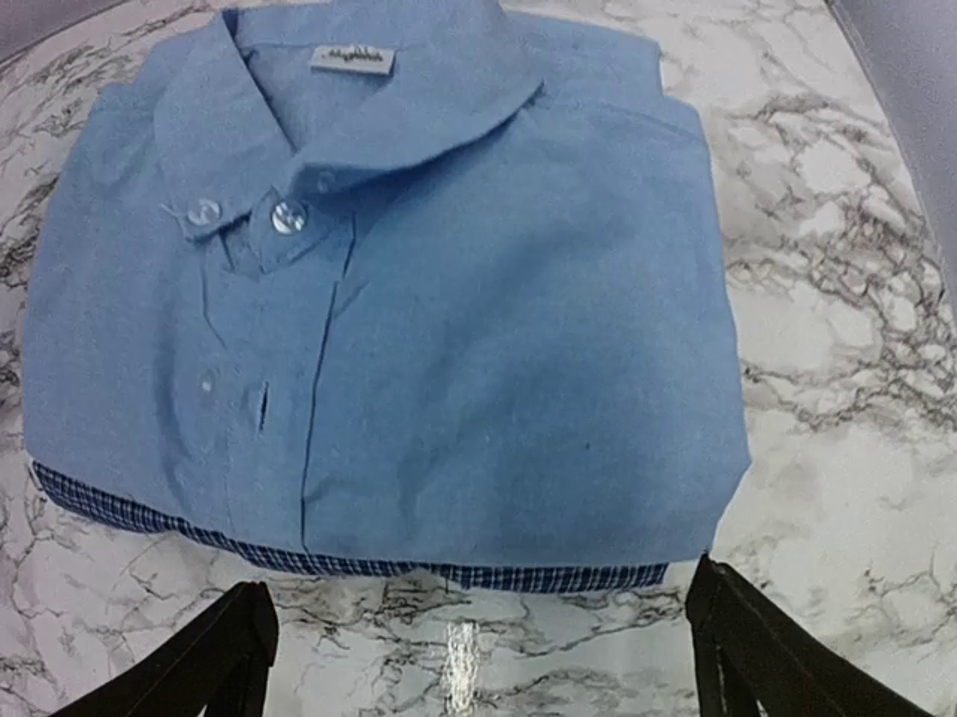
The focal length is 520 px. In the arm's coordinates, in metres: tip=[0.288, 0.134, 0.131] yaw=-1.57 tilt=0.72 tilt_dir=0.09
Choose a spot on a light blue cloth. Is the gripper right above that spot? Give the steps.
Light blue cloth: pixel (476, 369)
Going straight down, the gripper lands at: (483, 575)
Gap right in the image ≈ 0.000 m
Gap up in the image ≈ 0.059 m
Image right, in the arm's axes = (cos(yaw), sin(yaw)) = (cos(-1.57), sin(-1.57)) = (0.001, -1.000)
Image up, in the arm's axes = (-sin(yaw), cos(yaw)) = (1.000, 0.001)
Move = gap right · image right + gap up · image up = 0.000 · (0.001, -1.000) + 0.059 · (1.000, 0.001) = (0.059, 0.000) m
New position = tip + move = (0.288, 0.134) + (0.059, 0.000) = (0.347, 0.134) m
Length of the move = √(0.059² + 0.000²) = 0.059 m
Lined up (within 0.02 m)? 0.059 ≥ 0.02, so no
